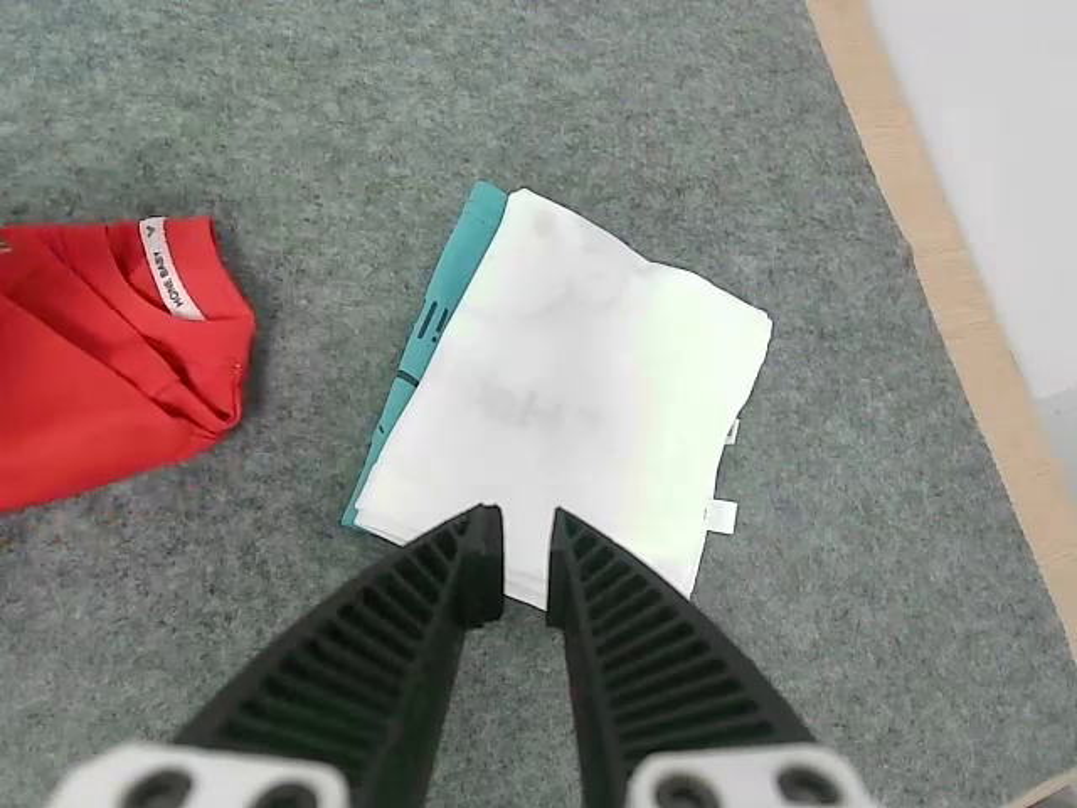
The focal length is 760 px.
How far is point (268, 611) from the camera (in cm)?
30.1
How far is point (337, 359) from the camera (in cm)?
34.1
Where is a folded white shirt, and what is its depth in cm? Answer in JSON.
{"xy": [589, 369], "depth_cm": 33.3}
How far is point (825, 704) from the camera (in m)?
0.363
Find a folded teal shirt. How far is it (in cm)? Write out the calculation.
Position in the image: (438, 287)
Edge pixels: (343, 518), (495, 186)
Apparent size = sqrt((495 - 343)^2 + (518 - 186)^2) = 365 px
True size: about 16.4 cm
Depth = focal length * true size / apparent size = 760 * 16.4 / 365 = 34.1 cm
